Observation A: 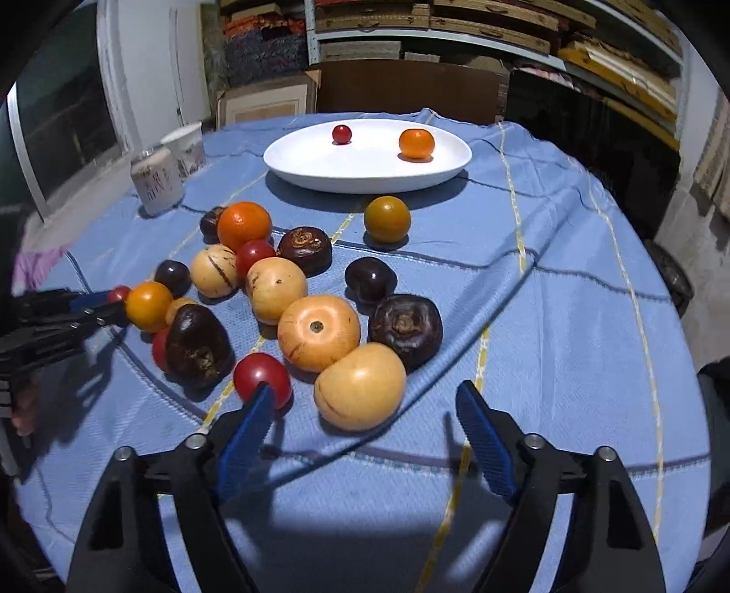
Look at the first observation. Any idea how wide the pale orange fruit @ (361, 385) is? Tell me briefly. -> Around 4.1 cm across.
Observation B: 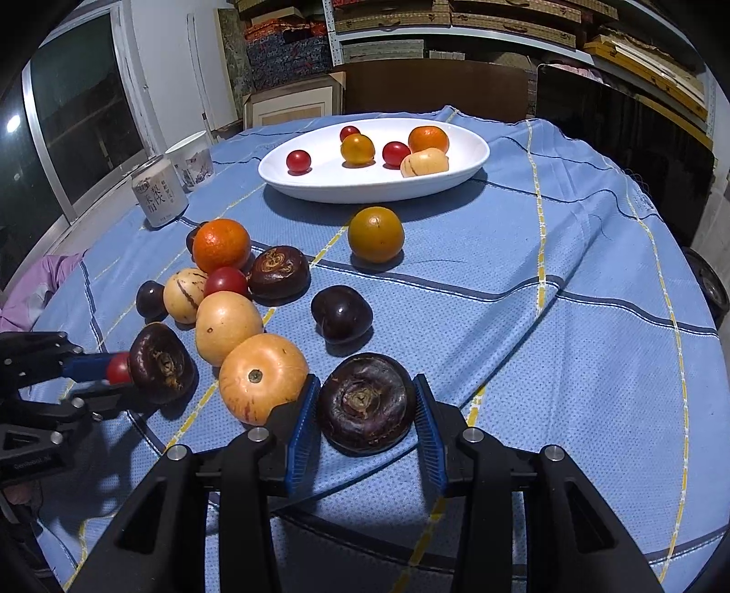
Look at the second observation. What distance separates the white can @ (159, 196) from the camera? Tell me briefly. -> 26.5 cm, roughly.
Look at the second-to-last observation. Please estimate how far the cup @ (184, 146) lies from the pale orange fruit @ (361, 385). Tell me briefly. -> Roughly 43.4 cm in a straight line.
